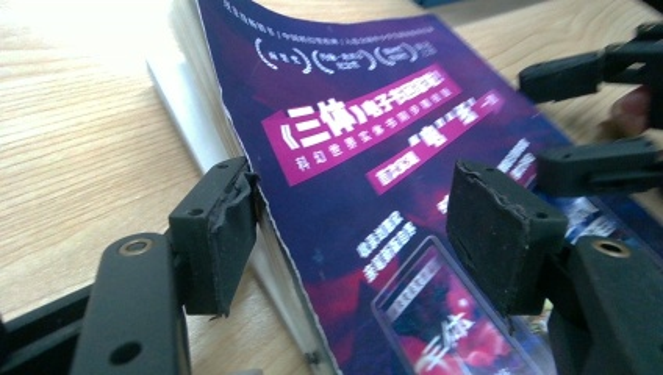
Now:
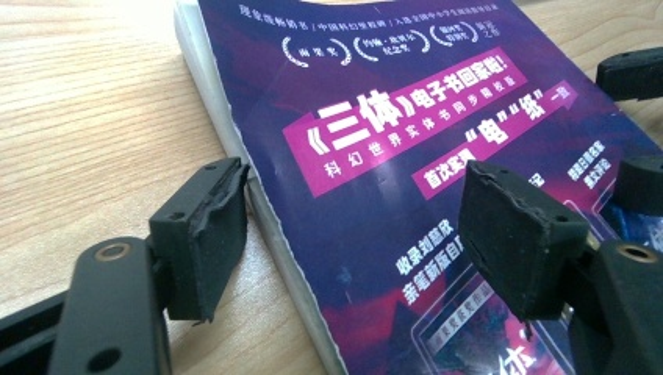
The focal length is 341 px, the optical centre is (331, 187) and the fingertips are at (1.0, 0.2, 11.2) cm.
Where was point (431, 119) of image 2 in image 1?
[380, 126]
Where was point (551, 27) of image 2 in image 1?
[482, 43]
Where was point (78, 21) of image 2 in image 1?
[55, 61]
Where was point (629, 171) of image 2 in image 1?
[549, 162]
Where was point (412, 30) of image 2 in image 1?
[360, 50]
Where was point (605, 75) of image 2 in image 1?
[525, 83]
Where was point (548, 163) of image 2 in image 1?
[481, 160]
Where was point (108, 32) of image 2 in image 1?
[84, 69]
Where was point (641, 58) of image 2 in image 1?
[551, 67]
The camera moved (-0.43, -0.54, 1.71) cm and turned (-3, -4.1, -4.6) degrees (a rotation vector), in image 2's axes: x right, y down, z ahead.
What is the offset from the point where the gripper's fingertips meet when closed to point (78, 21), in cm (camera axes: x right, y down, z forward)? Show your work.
Match in image 1: (55, 61)
Lens distortion: small
Corrected for the turn = (55, 61) rotated by (3, 4.1, 4.6) degrees = (99, 27)
Shift in x = 99 - 78 = 21 px
Pixels from centre = 99 - 331 = -232 px
Depth = (focal length * move right - pixels from centre * move ahead) / shift = (341 * (-0.43) - (-232) * 1.71) / 21 = (-146.63 - (-396.72)) / 21 = 250.09 / 21 = 11.9 cm
Right of the camera = (x - centre x) * depth / focal length = (78 - 331) * 11.9 / 341 = -8.8 cm
Down from the camera = (y - centre y) * depth / focal length = (21 - 187) * 11.9 / 341 = -5.8 cm
From the fingertips = (right, down, depth) - fingertips = (-8.8, -5.8, 11.9) - (1.0, 0.2, 11.2) = (-9.8, -6.0, 0.7) cm
Would closing now pinch that exact spot? no
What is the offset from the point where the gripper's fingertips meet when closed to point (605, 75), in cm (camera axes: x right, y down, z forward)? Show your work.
Match in image 1: (525, 83)
Lens distortion: small
Corrected for the turn = (525, 83) rotated by (3, 4.1, 4.6) degrees = (572, 76)
Shift in x = 572 - 605 = -33 px
Pixels from centre = 572 - 331 = 241 px
Depth = (focal length * move right - pixels from centre * move ahead) / shift = (341 * (-0.43) - 241 * 1.71) / (-33) = (-146.63 - 412.11) / (-33) = -558.74 / (-33) = 16.9 cm
Right of the camera ≈ 13.8 cm
Down from the camera ≈ -5.6 cm
From the fingertips = (right, down, depth) - fingertips = (13.8, -5.6, 16.9) - (1.0, 0.2, 11.2) = (12.8, -5.8, 5.7) cm
Would closing now pinch that exact spot? no
